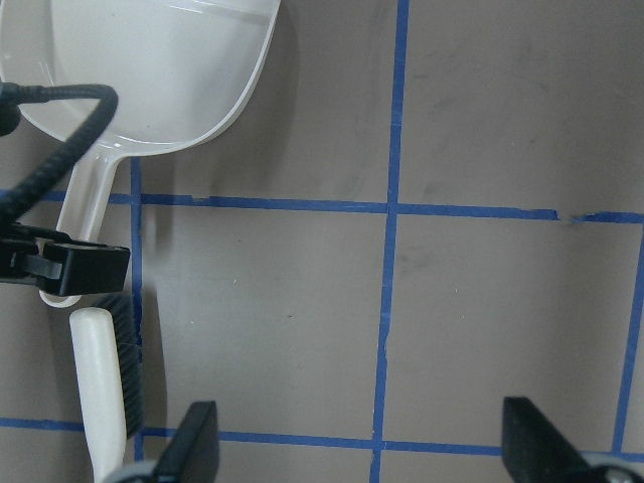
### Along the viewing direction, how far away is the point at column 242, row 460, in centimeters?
Somewhere near 47.9 centimeters.

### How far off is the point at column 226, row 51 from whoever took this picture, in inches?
Its depth is about 16.7 inches.

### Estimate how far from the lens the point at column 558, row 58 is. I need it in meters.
About 0.415 meters from the camera.

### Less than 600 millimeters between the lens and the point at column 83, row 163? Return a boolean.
True

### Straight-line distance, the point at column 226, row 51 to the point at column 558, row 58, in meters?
They're about 0.299 meters apart.

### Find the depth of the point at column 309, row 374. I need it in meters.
It's 0.464 meters away.

